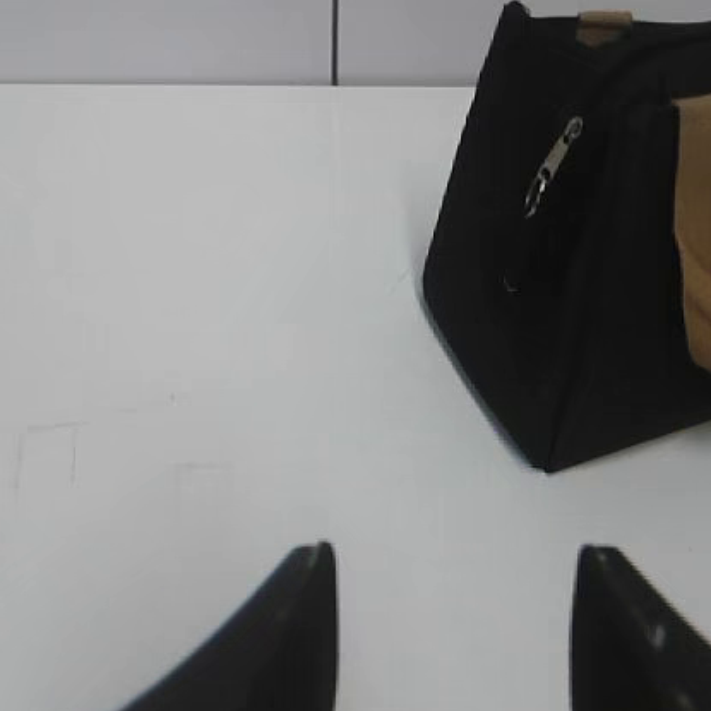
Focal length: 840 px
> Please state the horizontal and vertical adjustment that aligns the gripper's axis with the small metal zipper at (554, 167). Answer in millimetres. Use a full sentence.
In the plane normal to the approach direction, the tool must move to align with the small metal zipper at (554, 167) by 42 millimeters to the right and 34 millimeters up.
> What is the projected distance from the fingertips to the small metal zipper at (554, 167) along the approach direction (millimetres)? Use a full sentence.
Along the gripper's pointing direction, the small metal zipper at (554, 167) lies ahead of the fingertips by 254 millimeters.
